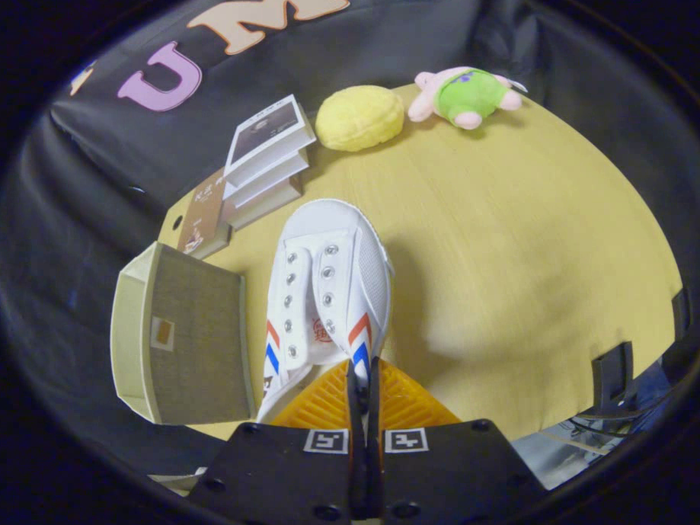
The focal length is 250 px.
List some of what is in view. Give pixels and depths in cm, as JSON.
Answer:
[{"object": "yellow round plush", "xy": [360, 117], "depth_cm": 34.4}, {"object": "wooden desk", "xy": [520, 242], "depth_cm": 24.9}, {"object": "tan cardboard storage box", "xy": [189, 334], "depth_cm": 26.7}]

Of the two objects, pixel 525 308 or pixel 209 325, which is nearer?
pixel 525 308

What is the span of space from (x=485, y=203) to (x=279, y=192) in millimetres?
336

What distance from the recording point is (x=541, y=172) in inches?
10.45

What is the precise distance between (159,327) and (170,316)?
0.080ft

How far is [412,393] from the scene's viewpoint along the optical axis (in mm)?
99

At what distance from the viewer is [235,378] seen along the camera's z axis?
1.018 feet

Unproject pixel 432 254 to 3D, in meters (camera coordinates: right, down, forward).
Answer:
(0.101, -0.011, 0.295)

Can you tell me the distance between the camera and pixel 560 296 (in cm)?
20.4

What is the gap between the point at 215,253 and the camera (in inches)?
19.15

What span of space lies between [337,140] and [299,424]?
17.13 inches

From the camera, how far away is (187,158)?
717 millimetres

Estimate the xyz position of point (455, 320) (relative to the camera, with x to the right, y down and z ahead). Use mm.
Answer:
(115, 73, 249)

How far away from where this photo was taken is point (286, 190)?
1.380 feet

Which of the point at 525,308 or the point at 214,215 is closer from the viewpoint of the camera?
the point at 525,308

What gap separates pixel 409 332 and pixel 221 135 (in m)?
0.887

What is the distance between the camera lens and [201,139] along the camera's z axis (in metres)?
0.662

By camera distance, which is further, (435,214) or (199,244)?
(199,244)
